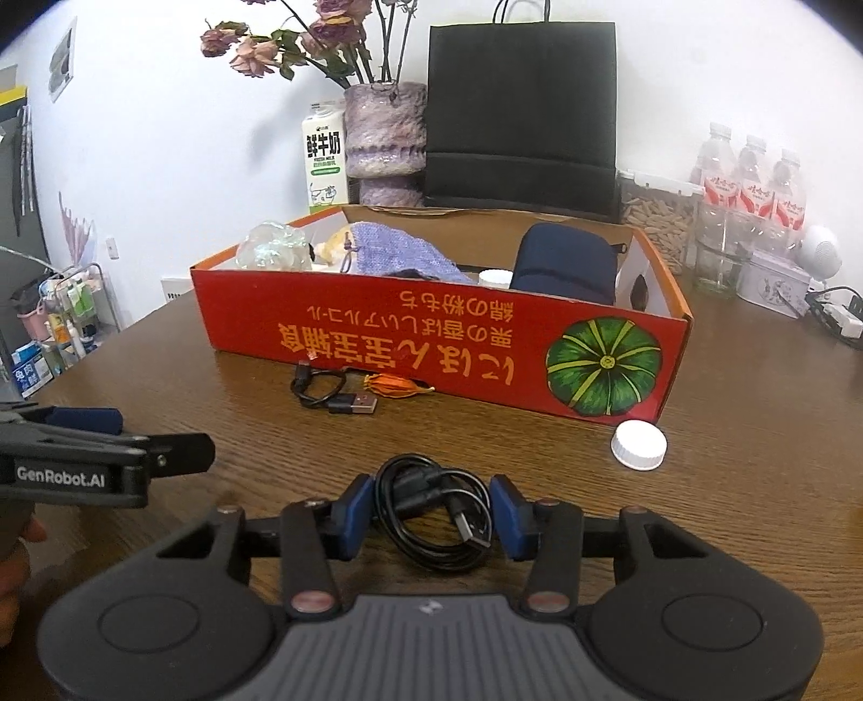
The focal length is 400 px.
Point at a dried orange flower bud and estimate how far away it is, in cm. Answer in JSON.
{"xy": [394, 386], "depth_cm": 23.4}
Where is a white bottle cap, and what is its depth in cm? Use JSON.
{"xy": [639, 445], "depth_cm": 18.5}
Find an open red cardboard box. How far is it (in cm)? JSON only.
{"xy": [432, 345], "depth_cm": 22.1}
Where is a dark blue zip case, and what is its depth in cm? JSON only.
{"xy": [564, 265], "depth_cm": 24.5}
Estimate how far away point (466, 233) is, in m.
0.41
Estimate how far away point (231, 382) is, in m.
0.26
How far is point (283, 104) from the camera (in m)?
0.63
